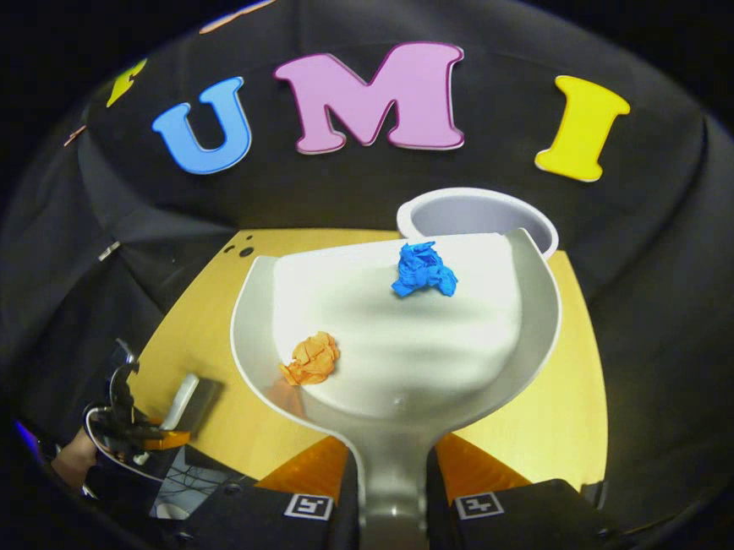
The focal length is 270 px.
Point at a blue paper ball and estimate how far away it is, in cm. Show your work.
Position in the image: (424, 269)
Opposite edges: (397, 270), (449, 269)
Size in the image = √((449 - 397)² + (270 - 269)²) = 52 px
Actual size ≈ 3.5 cm
Depth = focal length · actual size / size in the image = 270 · 3.5 / 52 = 18.2 cm
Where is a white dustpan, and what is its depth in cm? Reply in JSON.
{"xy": [398, 356], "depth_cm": 16.6}
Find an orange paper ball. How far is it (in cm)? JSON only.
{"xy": [312, 359], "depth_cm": 16.7}
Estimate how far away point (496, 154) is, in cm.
30.6
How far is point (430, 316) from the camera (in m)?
0.172
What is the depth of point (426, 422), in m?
0.131
